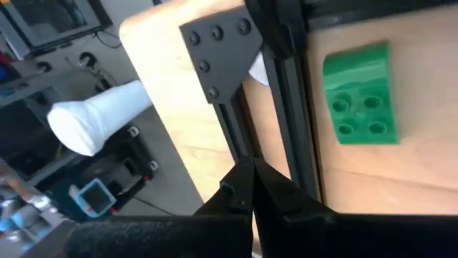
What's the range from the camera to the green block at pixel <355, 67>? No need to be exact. 5 inches.
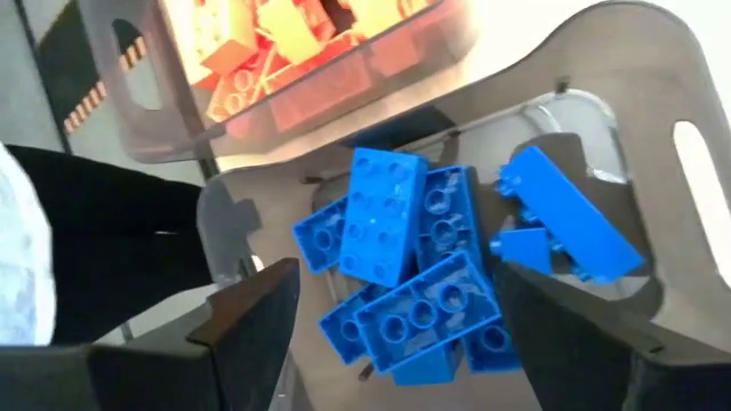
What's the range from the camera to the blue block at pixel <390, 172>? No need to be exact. 7 inches.
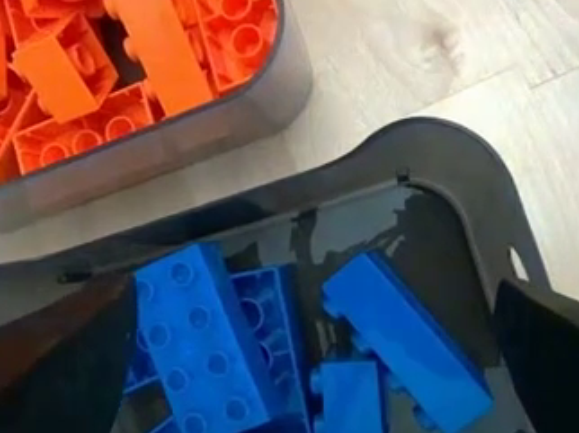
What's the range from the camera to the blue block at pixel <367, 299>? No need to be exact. 8 inches.
